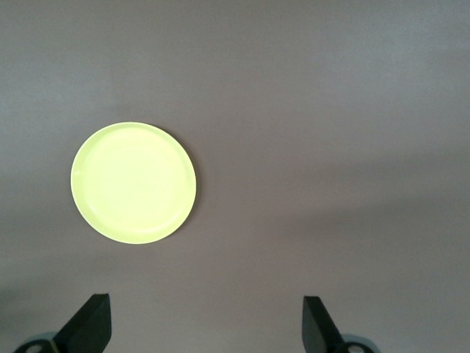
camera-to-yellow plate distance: 49.7 centimeters
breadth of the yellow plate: 18.6 centimeters
